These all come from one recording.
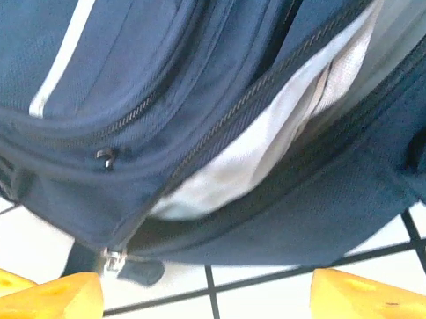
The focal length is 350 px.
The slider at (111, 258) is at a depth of 142 mm.
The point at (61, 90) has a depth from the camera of 133 mm.
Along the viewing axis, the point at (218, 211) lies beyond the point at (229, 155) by 23 mm.
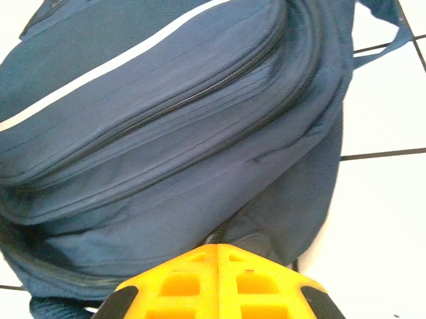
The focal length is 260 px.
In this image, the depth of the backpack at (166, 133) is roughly 142 mm.
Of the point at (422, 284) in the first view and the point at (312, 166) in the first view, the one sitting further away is the point at (422, 284) in the first view.
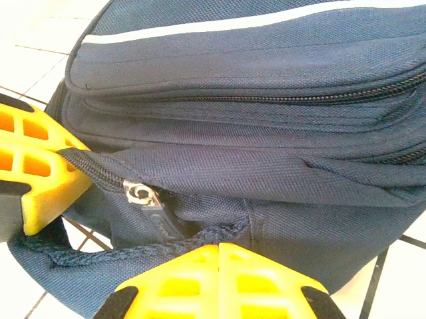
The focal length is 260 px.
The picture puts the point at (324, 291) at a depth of 61 mm.
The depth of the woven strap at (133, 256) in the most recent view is 101 mm.
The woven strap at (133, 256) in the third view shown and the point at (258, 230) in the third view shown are 49 mm apart.
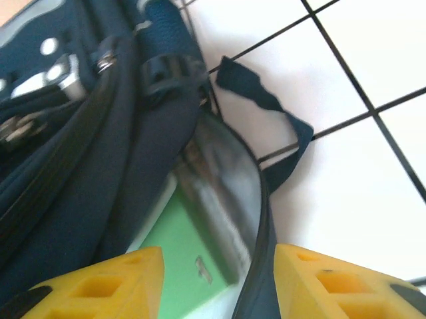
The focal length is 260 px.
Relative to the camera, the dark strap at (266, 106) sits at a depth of 207 mm.
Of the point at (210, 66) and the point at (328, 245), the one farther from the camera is the point at (210, 66).
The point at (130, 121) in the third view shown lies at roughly 151 mm from the camera.
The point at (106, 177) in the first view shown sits 141 mm from the camera.
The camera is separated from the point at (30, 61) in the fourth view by 217 mm.
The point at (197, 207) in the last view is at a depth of 189 mm.
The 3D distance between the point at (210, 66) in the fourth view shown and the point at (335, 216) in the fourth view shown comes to 168 mm.
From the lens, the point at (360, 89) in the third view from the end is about 201 mm away.
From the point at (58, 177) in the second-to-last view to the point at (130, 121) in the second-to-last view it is 54 mm.
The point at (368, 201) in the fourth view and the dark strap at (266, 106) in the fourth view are 98 mm apart.
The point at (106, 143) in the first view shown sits 135 mm from the camera.
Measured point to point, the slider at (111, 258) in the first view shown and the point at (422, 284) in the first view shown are 127 mm apart.
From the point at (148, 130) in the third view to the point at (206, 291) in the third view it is 98 mm.
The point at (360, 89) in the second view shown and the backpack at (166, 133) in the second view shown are 156 mm apart.
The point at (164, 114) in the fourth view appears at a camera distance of 162 mm.
